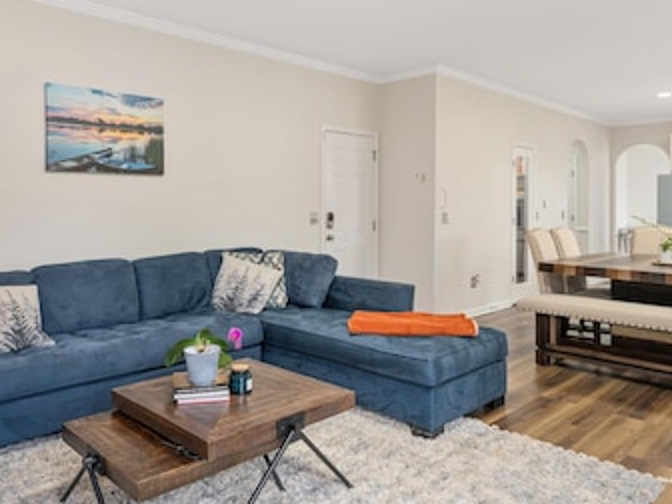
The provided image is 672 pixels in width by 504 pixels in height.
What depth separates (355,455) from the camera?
2.76 m

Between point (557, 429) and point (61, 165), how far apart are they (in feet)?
11.1

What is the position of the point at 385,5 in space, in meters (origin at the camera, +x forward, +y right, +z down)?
(3.67, 0.32, -1.67)

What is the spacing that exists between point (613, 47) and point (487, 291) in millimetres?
2822

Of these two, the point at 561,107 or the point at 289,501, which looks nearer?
the point at 289,501

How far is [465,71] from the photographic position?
5567mm

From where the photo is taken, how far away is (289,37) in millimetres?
4391

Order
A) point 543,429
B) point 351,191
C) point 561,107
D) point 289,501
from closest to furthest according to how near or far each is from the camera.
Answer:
1. point 289,501
2. point 543,429
3. point 351,191
4. point 561,107

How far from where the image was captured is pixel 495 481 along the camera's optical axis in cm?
257

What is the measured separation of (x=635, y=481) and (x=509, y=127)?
467cm

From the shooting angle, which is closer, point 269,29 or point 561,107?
point 269,29

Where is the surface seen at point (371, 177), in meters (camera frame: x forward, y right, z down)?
(5.87, 0.35, -0.81)

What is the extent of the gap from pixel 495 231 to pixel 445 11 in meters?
3.17

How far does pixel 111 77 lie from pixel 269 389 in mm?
2601

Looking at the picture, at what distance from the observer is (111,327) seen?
3.46 metres

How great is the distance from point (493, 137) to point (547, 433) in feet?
12.7

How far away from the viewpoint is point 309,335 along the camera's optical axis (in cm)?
344

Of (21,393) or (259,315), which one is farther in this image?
(259,315)

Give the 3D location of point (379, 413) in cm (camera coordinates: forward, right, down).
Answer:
(322, 23, 88)

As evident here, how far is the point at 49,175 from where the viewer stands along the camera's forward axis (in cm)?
351

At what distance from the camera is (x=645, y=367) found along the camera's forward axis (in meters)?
4.02

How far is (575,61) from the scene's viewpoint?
5177mm

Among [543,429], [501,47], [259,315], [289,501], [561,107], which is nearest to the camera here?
[289,501]
